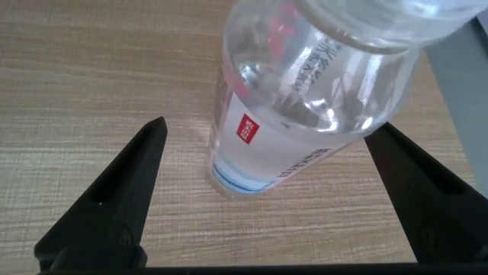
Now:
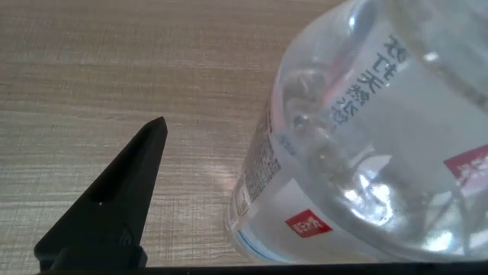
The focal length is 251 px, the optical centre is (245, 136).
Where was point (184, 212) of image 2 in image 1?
[170, 159]
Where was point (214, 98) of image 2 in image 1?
[198, 61]
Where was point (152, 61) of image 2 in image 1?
[140, 26]
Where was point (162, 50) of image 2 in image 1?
[149, 16]
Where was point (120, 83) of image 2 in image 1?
[109, 45]
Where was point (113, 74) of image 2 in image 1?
[102, 37]
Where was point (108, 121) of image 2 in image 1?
[99, 79]
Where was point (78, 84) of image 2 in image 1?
[70, 45]
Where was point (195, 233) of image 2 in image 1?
[180, 176]
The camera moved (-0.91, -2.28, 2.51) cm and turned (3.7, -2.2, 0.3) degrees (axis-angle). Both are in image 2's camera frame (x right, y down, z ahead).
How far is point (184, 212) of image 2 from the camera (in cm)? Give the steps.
Same point in image 1: (170, 159)
Lens distortion: small
Without the rotation = (170, 159) rotated by (-3.7, 2.2, -0.3) degrees = (180, 175)
Shift in y = 175 - 212 = -37 px
Pixels from centre = 175 - 136 = 39 px
Depth = (focal length · move down - pixels from centre · move ahead) / shift = (251 · (-2.28) - 39 · 2.51) / (-37) = (-572.28 - 97.89) / (-37) = -670.17 / (-37) = 18.1 cm
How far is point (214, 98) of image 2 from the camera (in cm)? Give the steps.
Same point in image 1: (198, 61)
Lens distortion: small
Without the rotation = (198, 61) rotated by (-3.7, 2.2, -0.3) degrees = (208, 79)
Shift in y = 79 - 98 = -19 px
Pixels from centre = 79 - 136 = -57 px
Depth = (focal length · move down - pixels from centre · move ahead) / shift = (251 · (-2.28) - (-57) · 2.51) / (-19) = (-572.28 - (-143.07)) / (-19) = -429.21 / (-19) = 22.6 cm
